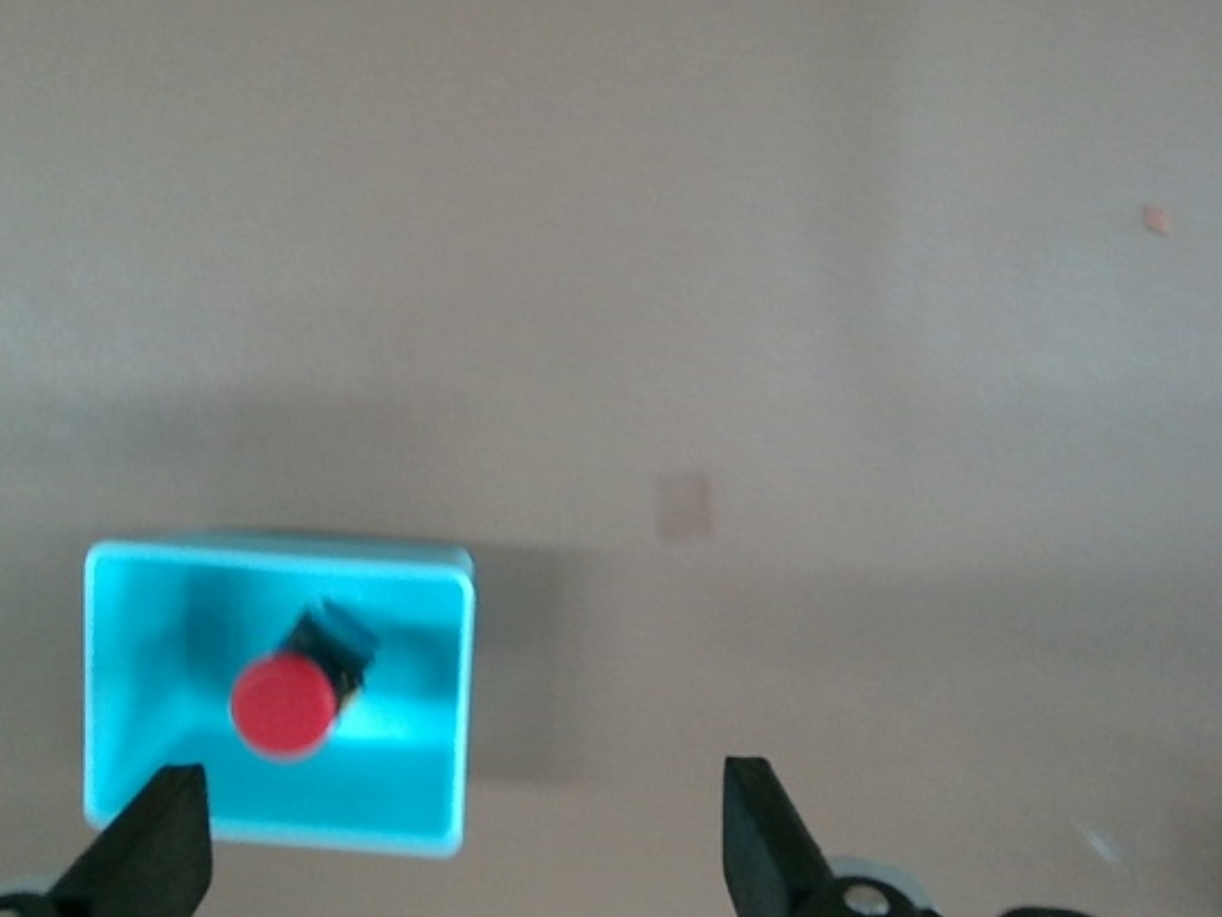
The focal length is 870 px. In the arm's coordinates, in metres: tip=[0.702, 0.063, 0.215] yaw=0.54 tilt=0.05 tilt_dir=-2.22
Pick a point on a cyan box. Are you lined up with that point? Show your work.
Cyan box: pixel (439, 691)
Going straight down, the gripper lands at: (526, 539)
Error right in the image ≈ -0.041 m
Error up in the image ≈ -0.069 m
Image right, in the arm's axes = (cos(yaw), sin(yaw)) = (cos(0.54), sin(0.54)) = (0.858, 0.514)
Image up, in the arm's axes = (-sin(yaw), cos(yaw)) = (-0.514, 0.858)
Move = error right * image right + error up * image up = -0.041 * (0.858, 0.514) + (-0.069) * (-0.514, 0.858) = (0.000, -0.080) m
Target = tip + move = (0.702, 0.063) + (0.000, -0.080) = (0.702, -0.017) m
Length of the move = sqrt(0.000^2 + (-0.080)^2) = 0.080 m
Lined up (within 0.02 m)? 0.080 >= 0.02, so no
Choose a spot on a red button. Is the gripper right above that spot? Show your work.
Red button: pixel (286, 700)
Going straight down, the gripper lands at: (526, 539)
Error right in the image ≈ -0.084 m
Error up in the image ≈ -0.041 m
Image right, in the arm's axes = (cos(yaw), sin(yaw)) = (cos(0.54), sin(0.54)) = (0.858, 0.514)
Image up, in the arm's axes = (-sin(yaw), cos(yaw)) = (-0.514, 0.858)
Move = error right * image right + error up * image up = -0.084 * (0.858, 0.514) + (-0.041) * (-0.514, 0.858) = (-0.051, -0.078) m
Target = tip + move = (0.702, 0.063) + (-0.051, -0.078) = (0.651, -0.015) m
Length of the move = sqrt((-0.051)^2 + (-0.078)^2) = 0.093 m
Lined up (within 0.02 m)? 0.093 >= 0.02, so no
